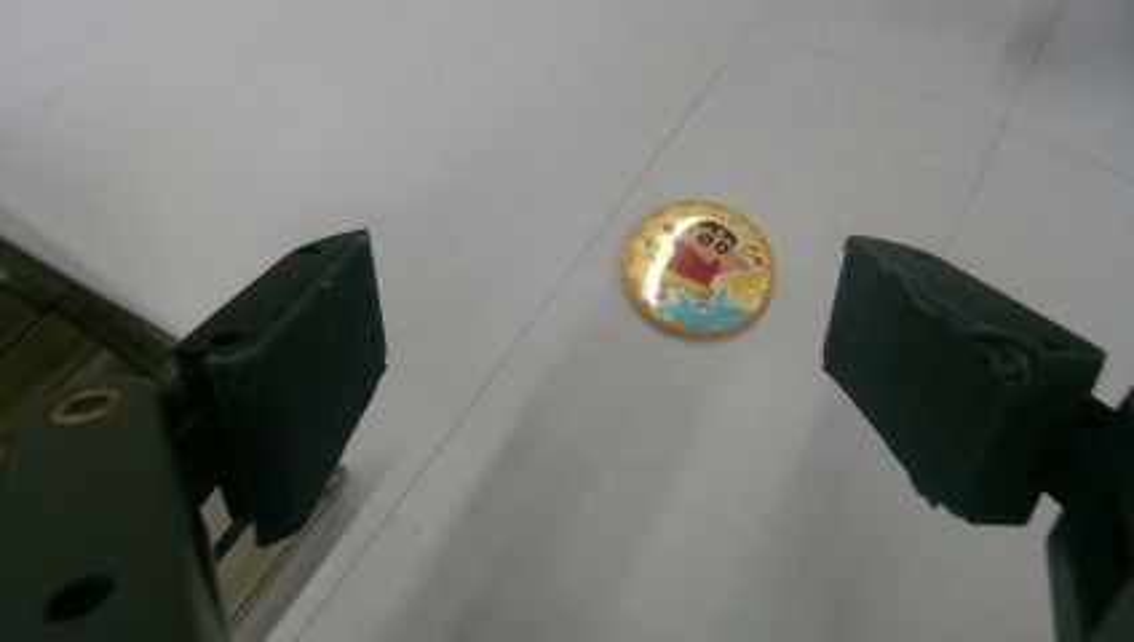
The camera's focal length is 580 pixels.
Can you estimate how wide the round badge actually is (centimetres)? Reply in plain English.
=> In reality, the round badge is 4.4 cm wide.
Give me the depth of the round badge. Report lengths in centimetres. Reply in plain English.
=> The depth of the round badge is 16.9 cm.
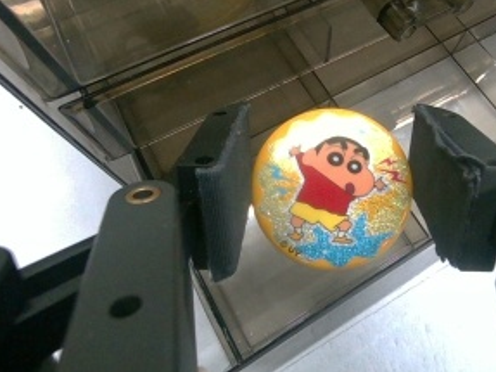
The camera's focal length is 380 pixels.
Give me the depth of the round badge. Report lengths in centimetres. Reply in plain English.
=> The depth of the round badge is 9.0 cm.
